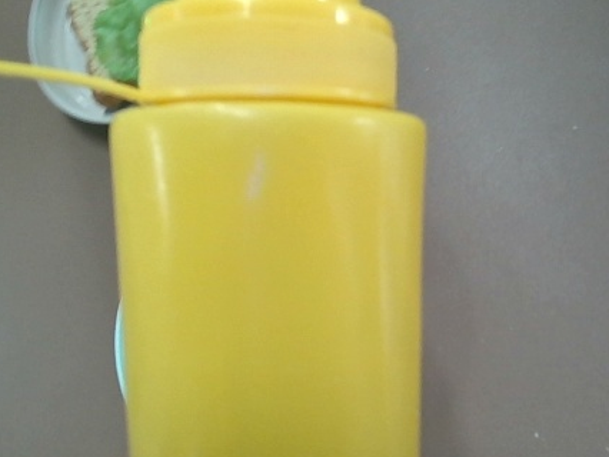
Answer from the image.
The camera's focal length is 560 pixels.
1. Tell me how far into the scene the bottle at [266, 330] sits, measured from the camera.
7.6cm
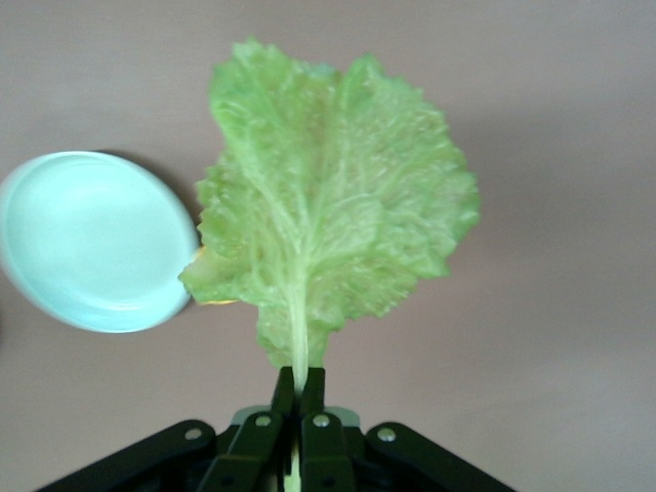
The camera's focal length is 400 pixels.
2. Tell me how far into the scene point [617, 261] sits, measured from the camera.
43.9cm
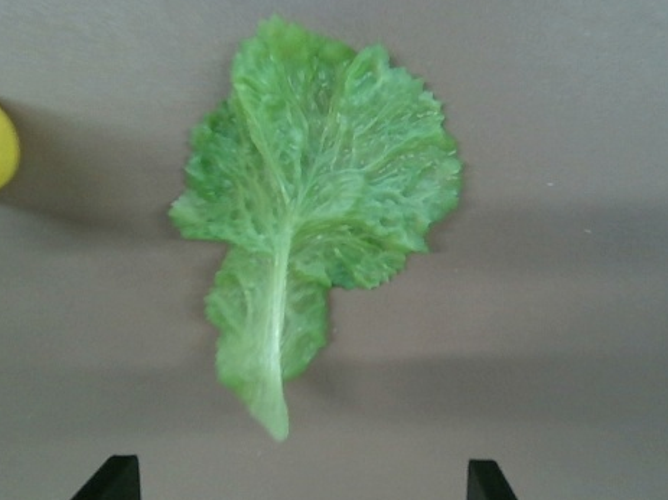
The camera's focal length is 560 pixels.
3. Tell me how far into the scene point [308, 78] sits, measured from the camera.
23.2cm
